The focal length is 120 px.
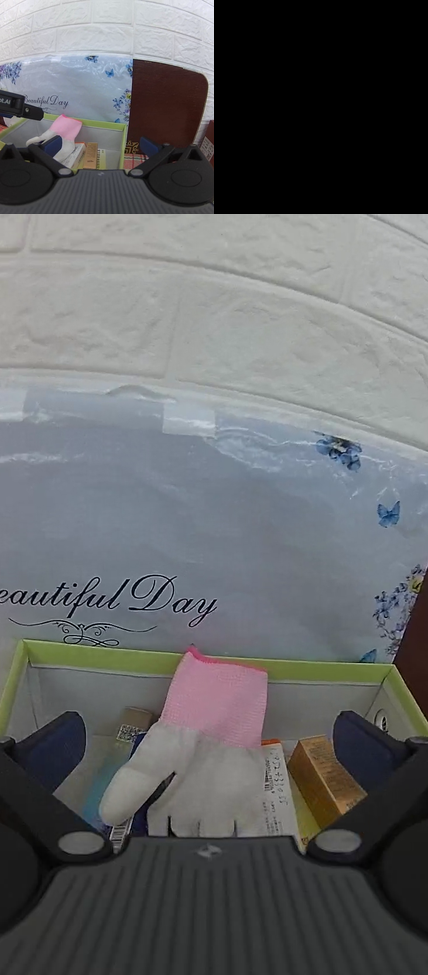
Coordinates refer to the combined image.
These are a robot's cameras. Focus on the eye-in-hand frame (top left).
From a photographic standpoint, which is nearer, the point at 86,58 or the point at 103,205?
the point at 103,205

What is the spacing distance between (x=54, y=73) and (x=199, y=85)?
14.63 inches

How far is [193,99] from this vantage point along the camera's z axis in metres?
0.254

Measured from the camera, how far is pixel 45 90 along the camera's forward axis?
11.92 inches

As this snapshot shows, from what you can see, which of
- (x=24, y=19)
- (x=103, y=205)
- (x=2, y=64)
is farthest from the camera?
(x=2, y=64)

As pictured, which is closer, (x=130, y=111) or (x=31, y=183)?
(x=31, y=183)

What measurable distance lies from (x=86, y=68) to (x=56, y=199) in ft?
0.878

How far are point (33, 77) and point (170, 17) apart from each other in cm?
40.9

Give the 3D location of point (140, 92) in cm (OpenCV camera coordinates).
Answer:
(7.7, -3.2, 27.1)

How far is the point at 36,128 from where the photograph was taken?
0.338 meters

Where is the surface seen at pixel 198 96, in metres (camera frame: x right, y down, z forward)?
(0.235, -0.026, 0.250)

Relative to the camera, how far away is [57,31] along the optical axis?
0.269 meters

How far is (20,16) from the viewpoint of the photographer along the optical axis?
0.255 meters

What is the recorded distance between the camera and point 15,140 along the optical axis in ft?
0.814

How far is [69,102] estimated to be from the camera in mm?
303

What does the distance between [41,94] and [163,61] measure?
0.335 m

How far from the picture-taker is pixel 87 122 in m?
0.303
